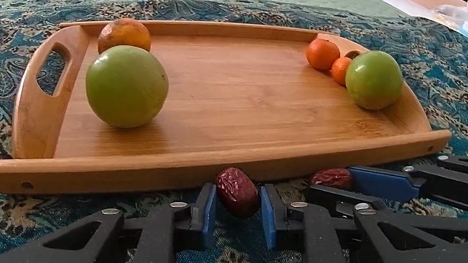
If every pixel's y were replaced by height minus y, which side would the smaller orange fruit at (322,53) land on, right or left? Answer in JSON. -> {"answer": "right"}
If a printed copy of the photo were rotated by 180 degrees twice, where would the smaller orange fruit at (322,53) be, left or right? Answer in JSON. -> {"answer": "right"}
